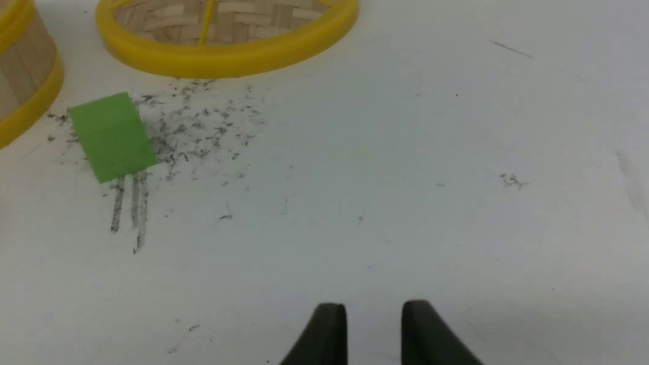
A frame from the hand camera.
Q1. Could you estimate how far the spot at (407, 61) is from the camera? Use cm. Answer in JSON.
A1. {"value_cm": 39.3}

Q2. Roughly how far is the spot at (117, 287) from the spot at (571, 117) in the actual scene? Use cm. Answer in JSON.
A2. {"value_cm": 27.1}

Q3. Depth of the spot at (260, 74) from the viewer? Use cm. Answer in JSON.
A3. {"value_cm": 39.2}

